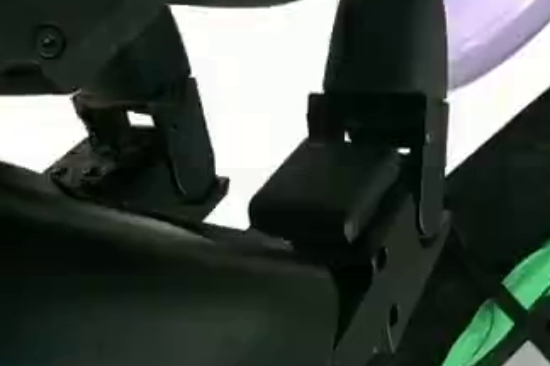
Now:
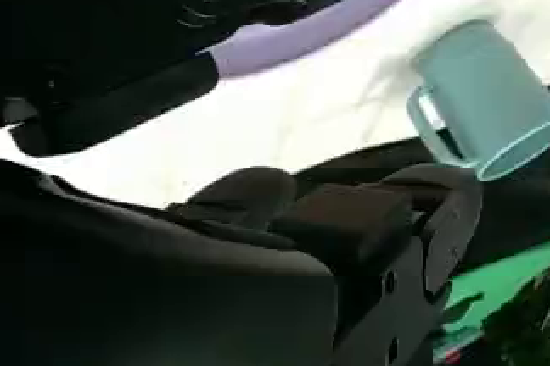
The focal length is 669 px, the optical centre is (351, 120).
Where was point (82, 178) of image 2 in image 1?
hidden
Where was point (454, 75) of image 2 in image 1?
out of view
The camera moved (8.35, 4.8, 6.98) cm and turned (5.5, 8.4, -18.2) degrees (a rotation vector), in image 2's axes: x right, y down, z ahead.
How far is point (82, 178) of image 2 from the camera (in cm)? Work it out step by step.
Match in image 1: hidden, so can't triangulate
Depth by eye ≈ 40.0 cm
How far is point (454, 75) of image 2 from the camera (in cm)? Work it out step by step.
Match in image 1: out of view, so can't triangulate
Depth by eye ≈ 46.6 cm
